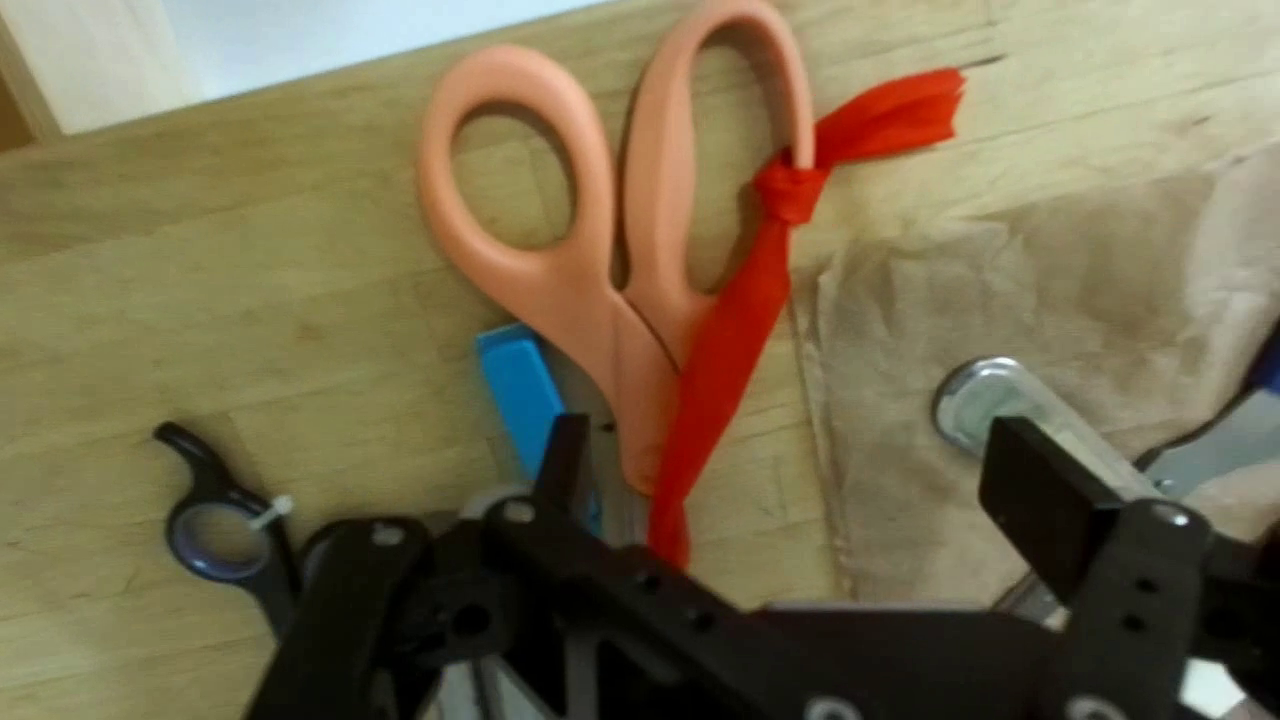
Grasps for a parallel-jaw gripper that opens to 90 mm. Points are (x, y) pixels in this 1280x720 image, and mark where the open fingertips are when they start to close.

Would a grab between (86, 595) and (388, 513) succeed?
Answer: No

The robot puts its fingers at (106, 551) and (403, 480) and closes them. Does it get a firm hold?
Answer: No

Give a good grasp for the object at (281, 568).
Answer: [[145, 484], [341, 574]]

